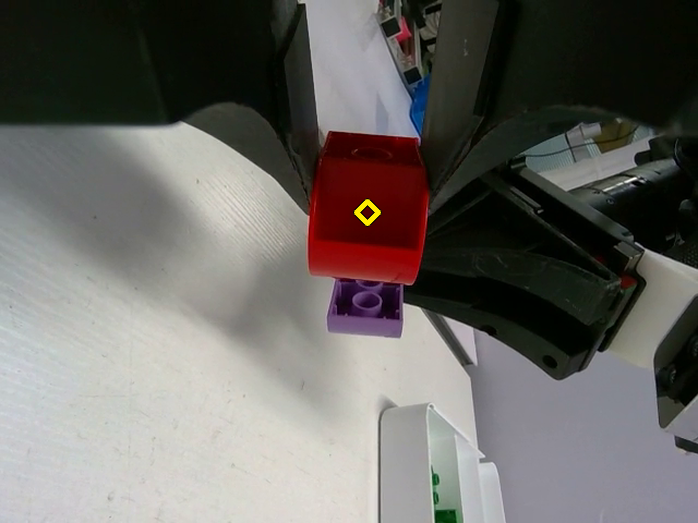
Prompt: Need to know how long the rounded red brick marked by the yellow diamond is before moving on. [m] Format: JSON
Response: {"answer_m": 0.047}

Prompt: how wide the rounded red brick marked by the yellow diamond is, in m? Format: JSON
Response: {"answer_m": 0.032}

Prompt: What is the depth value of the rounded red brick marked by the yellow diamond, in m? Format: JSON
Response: {"answer_m": 0.118}

